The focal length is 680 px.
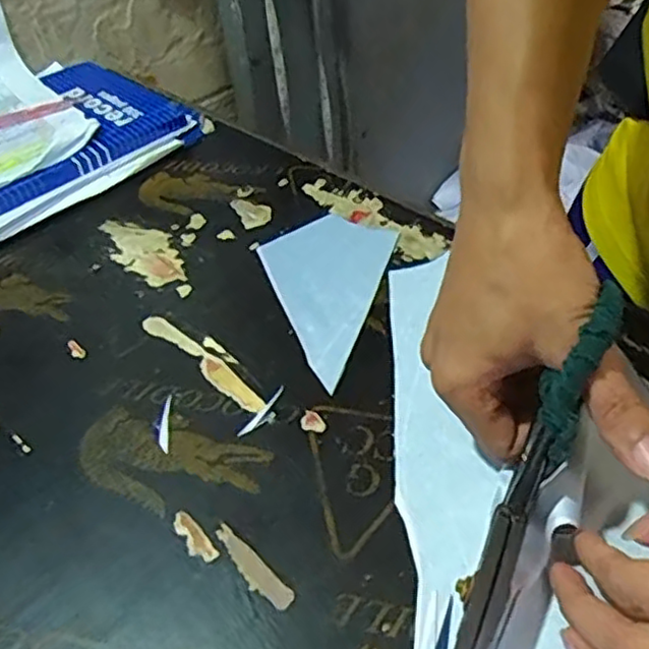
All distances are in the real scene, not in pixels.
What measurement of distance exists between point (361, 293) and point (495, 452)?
0.539 ft

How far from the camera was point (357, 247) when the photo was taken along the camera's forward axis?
494 millimetres

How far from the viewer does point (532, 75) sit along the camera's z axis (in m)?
0.283

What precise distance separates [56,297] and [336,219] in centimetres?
21.2

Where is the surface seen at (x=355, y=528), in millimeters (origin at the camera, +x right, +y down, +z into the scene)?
(15, 98, 336)

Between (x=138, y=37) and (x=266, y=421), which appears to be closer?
(x=266, y=421)

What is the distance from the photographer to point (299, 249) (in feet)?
1.643

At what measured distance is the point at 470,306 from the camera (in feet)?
1.013

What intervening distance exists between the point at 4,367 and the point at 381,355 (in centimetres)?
24.0

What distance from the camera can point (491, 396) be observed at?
320mm

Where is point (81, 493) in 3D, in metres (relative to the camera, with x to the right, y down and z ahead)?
(-0.127, 0.088, 0.363)

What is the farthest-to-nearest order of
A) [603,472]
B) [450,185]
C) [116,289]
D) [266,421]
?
[450,185] → [116,289] → [266,421] → [603,472]

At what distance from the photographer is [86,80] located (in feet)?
2.271

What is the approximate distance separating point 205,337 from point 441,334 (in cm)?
17.6

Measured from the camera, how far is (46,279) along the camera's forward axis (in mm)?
499

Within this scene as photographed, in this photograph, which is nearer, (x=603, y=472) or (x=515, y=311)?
(x=515, y=311)

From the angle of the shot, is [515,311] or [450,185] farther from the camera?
[450,185]

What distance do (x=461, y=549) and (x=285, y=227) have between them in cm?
28.0

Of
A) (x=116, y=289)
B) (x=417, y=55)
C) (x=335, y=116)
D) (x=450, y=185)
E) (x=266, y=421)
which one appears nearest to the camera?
(x=266, y=421)

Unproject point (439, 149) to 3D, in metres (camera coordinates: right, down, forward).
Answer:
(0.209, -0.319, 1.219)

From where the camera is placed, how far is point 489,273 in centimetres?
30.0

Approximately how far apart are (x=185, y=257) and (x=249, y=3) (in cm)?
43.2

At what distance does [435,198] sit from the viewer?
125.8cm
